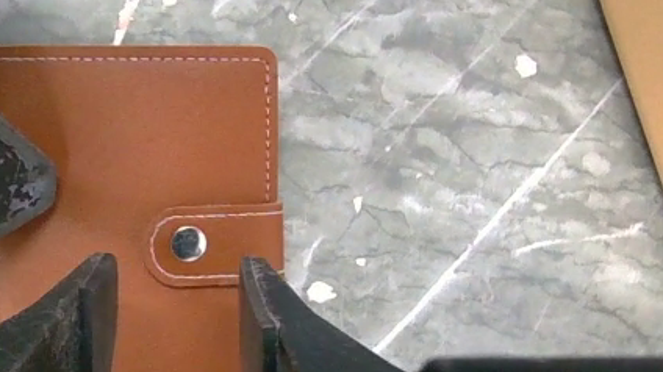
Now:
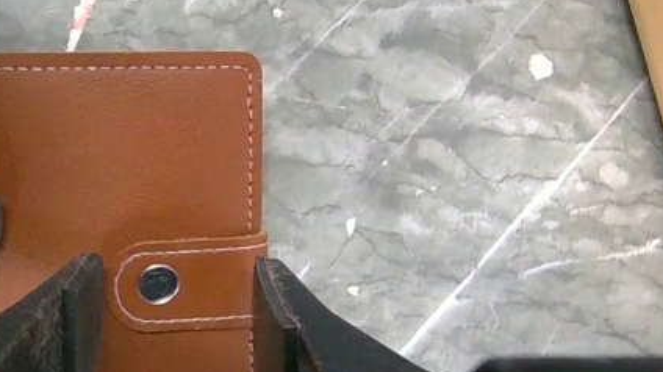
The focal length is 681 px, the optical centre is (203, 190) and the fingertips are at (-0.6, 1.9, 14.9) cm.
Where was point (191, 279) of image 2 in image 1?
[216, 239]
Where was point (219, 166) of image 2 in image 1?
[240, 144]
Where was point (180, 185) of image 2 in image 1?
[207, 159]
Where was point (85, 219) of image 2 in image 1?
[125, 187]
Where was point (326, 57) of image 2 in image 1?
[334, 55]
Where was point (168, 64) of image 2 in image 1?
[197, 56]
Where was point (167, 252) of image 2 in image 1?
[196, 215]
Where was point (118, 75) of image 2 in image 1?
[155, 65]
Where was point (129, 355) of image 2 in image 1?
[161, 309]
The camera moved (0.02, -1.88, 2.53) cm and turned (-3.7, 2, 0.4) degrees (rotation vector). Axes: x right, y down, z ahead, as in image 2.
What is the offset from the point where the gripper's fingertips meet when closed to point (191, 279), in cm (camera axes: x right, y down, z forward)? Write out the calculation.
Same point in image 1: (216, 239)
Lens distortion: small
Without the rotation = (216, 239) rotated by (3.7, -2, -0.4) degrees = (192, 195)
Disparity in y = 195 - 279 = -84 px
Pixels from centre = 195 - 190 = 5 px
Depth = (focal length · move down - pixels from centre · move ahead) / disparity = (681 · (-1.88) - 5 · 2.53) / (-84) = (-1280.28 - 12.65) / (-84) = -1292.93 / (-84) = 15.4 cm
Right of the camera = (x - centre x) · depth / focal length = (191 - 203) · 15.4 / 681 = -0.3 cm
Down from the camera = (y - centre y) · depth / focal length = (279 - 190) · 15.4 / 681 = 2.0 cm
From the fingertips = (right, down, depth) - fingertips = (-0.3, 2.0, 15.4) - (-0.6, 1.9, 14.9) = (0.3, 0.1, 0.5) cm
Between the fingers? yes
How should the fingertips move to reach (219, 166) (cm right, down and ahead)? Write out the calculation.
Same point in image 1: (240, 144)
Lens distortion: small
Without the rotation = (240, 144) rotated by (3.7, -2, -0.4) degrees = (216, 99)
Disparity in y = 99 - 166 = -67 px
Pixels from centre = 99 - 190 = -91 px
Depth = (focal length · move down - pixels from centre · move ahead) / disparity = (681 · (-1.88) - (-91) · 2.53) / (-67) = (-1280.28 - (-230.23)) / (-67) = -1050.05 / (-67) = 15.7 cm
Right of the camera = (x - centre x) · depth / focal length = (219 - 203) · 15.7 / 681 = 0.4 cm
Down from the camera = (y - centre y) · depth / focal length = (166 - 190) · 15.7 / 681 = -0.6 cm
From the fingertips = (right, down, depth) - fingertips = (0.4, -0.6, 15.7) - (-0.6, 1.9, 14.9) = (1.0, -2.5, 0.8) cm
Between the fingers? no
